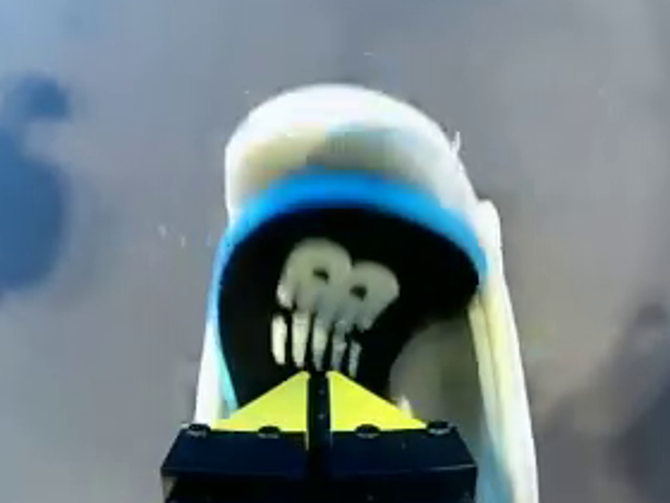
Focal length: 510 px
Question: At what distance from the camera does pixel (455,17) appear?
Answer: around 209 millimeters

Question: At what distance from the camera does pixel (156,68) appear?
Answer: around 229 millimeters

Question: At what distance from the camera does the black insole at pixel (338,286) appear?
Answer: around 126 millimeters

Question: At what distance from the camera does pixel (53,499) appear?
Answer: around 212 millimeters

